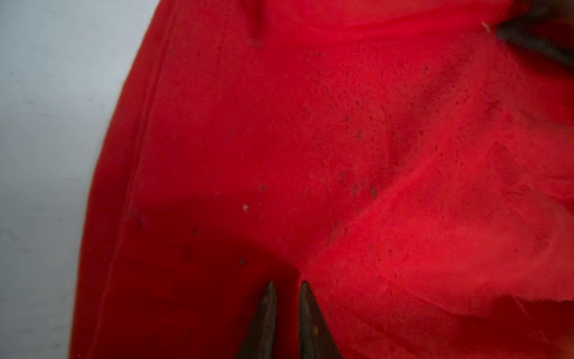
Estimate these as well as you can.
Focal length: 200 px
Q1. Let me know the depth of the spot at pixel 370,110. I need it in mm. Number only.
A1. 118

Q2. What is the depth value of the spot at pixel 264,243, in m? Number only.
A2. 0.093

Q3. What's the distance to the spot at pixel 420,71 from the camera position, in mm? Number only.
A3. 134

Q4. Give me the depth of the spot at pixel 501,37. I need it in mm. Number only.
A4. 168

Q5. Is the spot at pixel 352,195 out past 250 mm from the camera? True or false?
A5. false

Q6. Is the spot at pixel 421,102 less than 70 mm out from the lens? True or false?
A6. false

